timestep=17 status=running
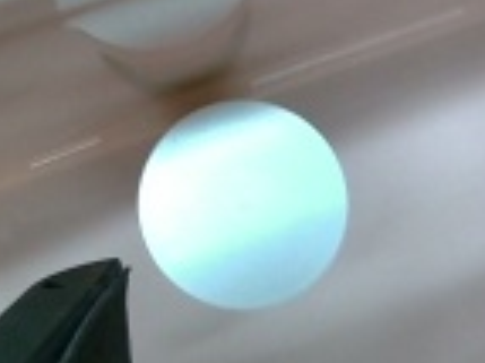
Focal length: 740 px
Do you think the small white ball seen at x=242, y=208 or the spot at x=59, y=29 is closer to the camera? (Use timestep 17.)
the spot at x=59, y=29
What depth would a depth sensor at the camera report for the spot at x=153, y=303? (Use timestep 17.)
19.5 cm
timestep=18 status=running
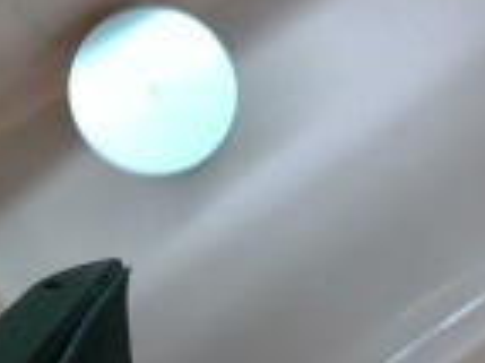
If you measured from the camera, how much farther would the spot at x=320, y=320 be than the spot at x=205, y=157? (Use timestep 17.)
5.8 cm
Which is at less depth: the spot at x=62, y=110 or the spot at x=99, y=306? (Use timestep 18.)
the spot at x=99, y=306
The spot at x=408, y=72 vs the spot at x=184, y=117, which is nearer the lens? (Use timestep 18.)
the spot at x=184, y=117
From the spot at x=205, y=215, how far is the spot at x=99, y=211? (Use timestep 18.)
3.3 cm
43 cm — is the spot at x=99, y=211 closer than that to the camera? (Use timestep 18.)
yes
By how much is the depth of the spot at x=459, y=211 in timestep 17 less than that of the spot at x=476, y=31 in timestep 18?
4.8 cm
